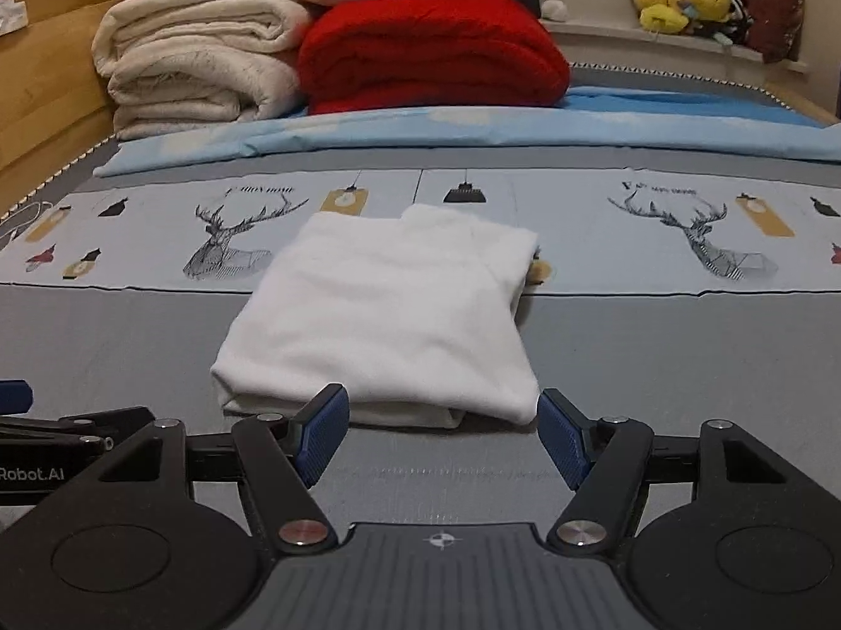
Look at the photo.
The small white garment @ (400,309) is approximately 23 cm in width.
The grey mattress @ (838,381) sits 32 cm from the camera.
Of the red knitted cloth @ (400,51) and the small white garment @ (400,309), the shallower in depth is the small white garment.
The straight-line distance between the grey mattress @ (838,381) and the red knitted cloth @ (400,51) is 90 cm.
